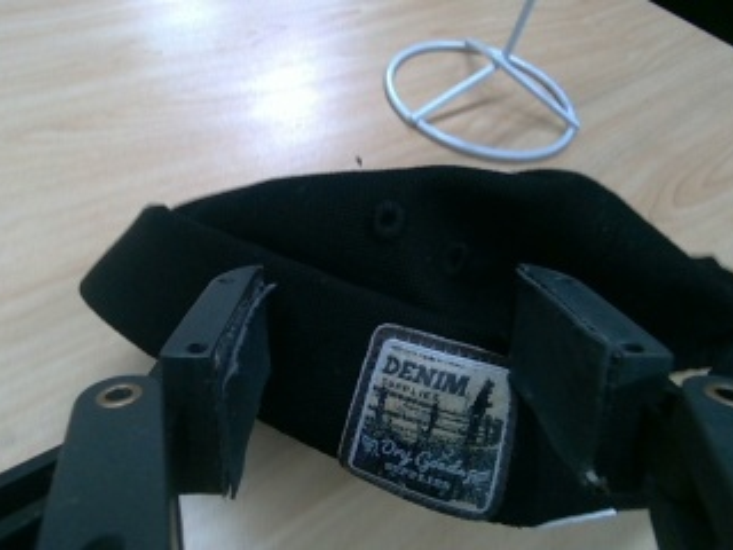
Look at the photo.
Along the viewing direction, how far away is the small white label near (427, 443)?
0.098 metres from the camera.
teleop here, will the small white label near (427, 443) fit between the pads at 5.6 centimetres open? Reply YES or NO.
YES
